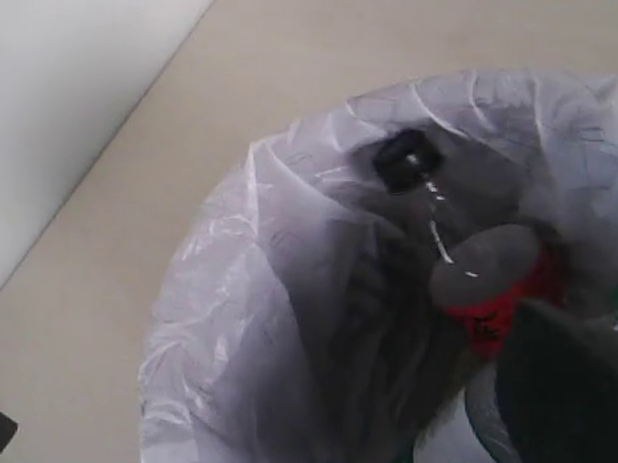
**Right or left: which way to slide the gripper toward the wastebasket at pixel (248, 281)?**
Right.

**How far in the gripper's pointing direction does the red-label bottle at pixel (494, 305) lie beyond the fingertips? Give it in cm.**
16.9cm.

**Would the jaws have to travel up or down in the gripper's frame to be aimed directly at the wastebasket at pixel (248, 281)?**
Down.

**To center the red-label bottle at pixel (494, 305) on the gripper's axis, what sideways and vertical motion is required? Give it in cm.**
12.7cm right, 9.5cm down.

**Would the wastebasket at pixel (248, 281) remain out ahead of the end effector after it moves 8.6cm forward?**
Yes.

